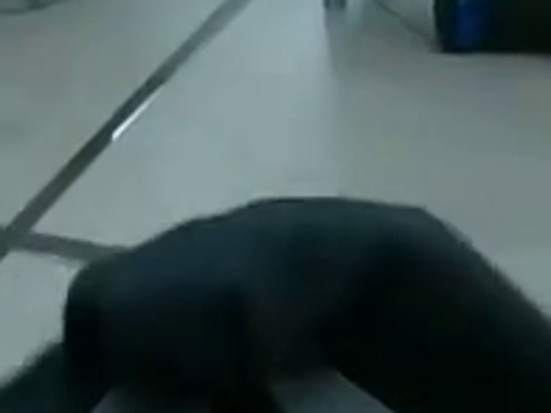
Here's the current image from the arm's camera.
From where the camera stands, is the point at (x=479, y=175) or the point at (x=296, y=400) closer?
The point at (x=296, y=400)
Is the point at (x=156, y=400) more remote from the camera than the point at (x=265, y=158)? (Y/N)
N
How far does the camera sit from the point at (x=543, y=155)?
Roughly 2.51 m
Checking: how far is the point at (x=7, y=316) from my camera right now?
Roughly 2.16 m
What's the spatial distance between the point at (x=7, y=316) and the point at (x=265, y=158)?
Roughly 0.86 m
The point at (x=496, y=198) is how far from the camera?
Roughly 2.38 m
